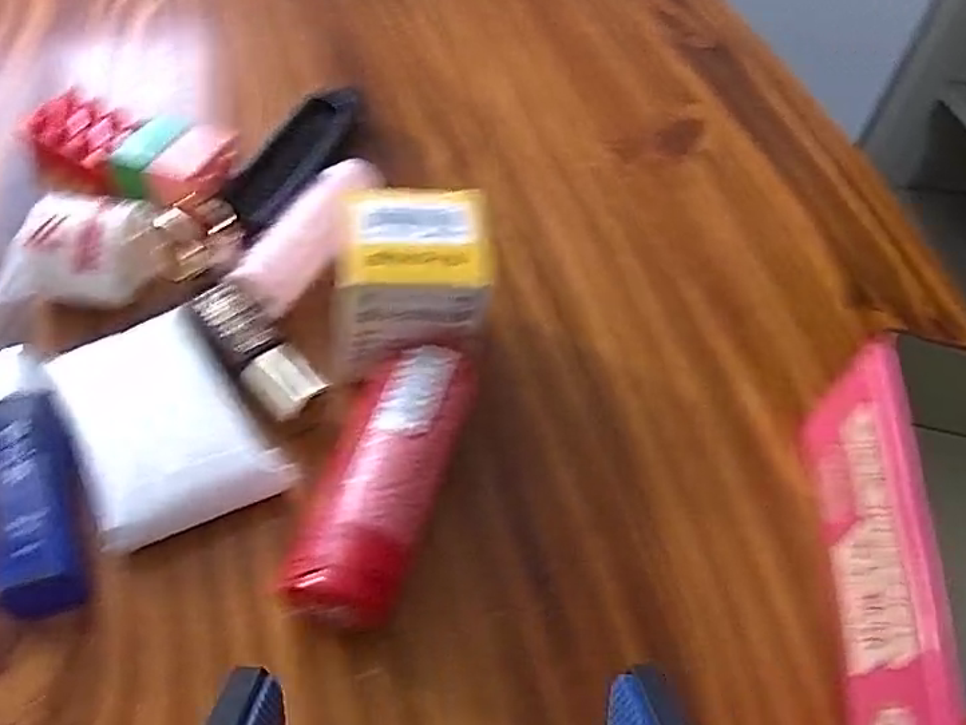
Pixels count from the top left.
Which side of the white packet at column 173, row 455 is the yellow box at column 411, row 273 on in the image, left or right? right
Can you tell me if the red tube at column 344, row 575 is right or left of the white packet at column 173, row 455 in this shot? right
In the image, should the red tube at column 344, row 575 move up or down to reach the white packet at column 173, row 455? up
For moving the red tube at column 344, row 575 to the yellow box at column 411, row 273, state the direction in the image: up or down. up
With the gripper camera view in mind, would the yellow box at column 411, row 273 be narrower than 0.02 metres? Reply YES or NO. NO
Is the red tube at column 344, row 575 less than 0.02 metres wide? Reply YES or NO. NO
